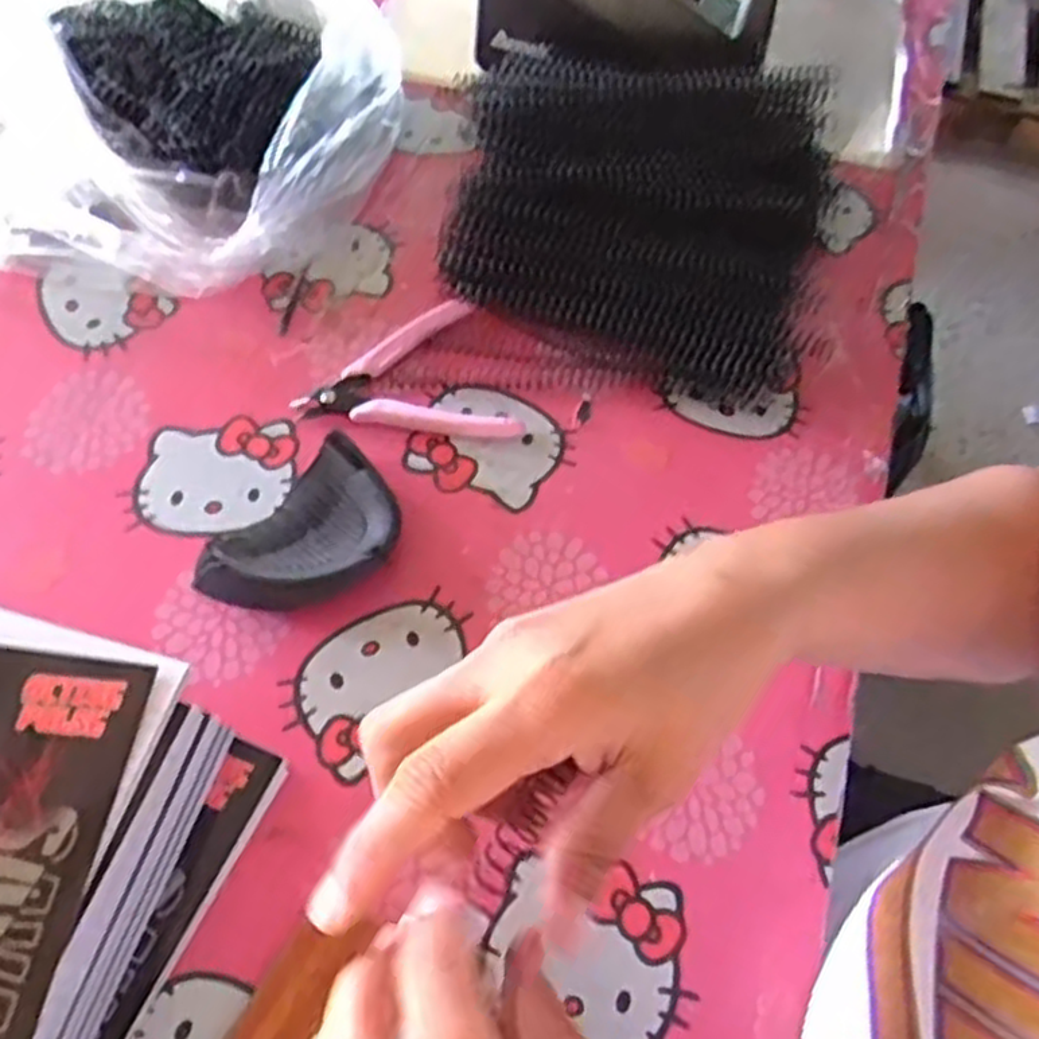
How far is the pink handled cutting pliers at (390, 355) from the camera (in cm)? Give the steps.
Edges: (291, 403), (525, 433)
True size parallel to the image plane ≈ 13.2 cm
Size in pixels = √((525 − 291)² + (433 − 403)²) = 236 px
Focal length ≈ 910 px
Distance from the camera = focal length × true size / size in pixels = 910 × 13.2 / 236 = 50.9 cm
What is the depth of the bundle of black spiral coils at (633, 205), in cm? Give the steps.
Edges: (444, 225), (820, 225)
True size parallel to the image plane ≈ 23.1 cm
Size in pixels = 820 − 444 = 376 px
Distance from the camera = focal length × true size / size in pixels = 910 × 23.1 / 376 = 55.9 cm
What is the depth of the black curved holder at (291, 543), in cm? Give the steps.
Edges: (204, 596), (364, 455)
True size parallel to the image plane ≈ 10.5 cm
Size in pixels = √((364 − 204)² + (596 − 455)²) = 213 px
Distance from the camera = focal length × true size / size in pixels = 910 × 10.5 / 213 = 44.9 cm
